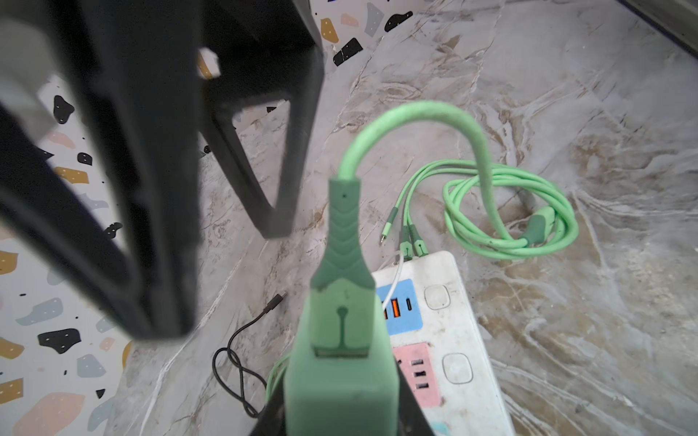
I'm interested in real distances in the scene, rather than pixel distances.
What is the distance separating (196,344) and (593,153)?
1.489 feet

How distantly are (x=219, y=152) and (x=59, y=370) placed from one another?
47.4 centimetres

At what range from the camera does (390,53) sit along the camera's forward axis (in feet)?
1.215

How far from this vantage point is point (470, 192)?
223 millimetres

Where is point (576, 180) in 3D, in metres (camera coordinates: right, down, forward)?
(0.177, -0.033, 0.187)

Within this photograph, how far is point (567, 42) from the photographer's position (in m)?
0.238

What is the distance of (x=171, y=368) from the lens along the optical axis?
1.064 ft

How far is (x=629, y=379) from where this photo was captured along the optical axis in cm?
13.5

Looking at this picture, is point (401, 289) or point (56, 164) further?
point (56, 164)

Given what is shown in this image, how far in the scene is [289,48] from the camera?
0.091 metres

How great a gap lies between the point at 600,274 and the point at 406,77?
0.952ft

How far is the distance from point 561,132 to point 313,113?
0.732 feet

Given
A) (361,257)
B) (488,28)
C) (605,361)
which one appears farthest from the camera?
(488,28)

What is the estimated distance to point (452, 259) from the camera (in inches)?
6.97

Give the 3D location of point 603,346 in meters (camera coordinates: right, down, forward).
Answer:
(0.155, 0.067, 0.145)

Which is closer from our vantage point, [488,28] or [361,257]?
[361,257]

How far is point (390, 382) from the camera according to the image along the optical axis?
6.2 centimetres

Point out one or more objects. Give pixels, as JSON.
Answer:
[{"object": "mint green plug", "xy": [340, 376]}]
